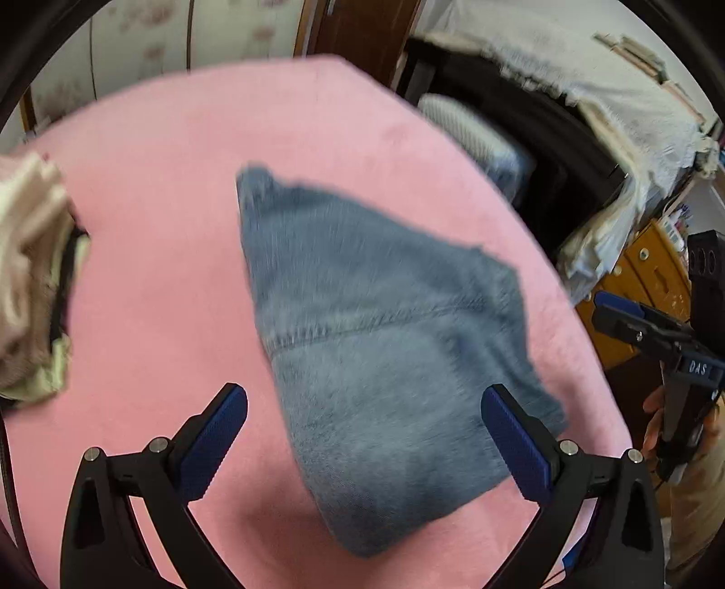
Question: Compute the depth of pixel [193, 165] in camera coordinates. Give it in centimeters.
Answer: Roughly 38.5 centimeters.

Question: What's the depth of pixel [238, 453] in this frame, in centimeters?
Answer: Roughly 21.1 centimeters.

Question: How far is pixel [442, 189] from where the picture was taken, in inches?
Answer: Roughly 18.3 inches.

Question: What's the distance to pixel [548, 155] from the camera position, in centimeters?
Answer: Roughly 78.7 centimeters.

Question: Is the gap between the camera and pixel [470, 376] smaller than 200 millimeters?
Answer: No.

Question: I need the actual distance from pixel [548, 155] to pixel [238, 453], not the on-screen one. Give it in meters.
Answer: Roughly 1.256 meters.

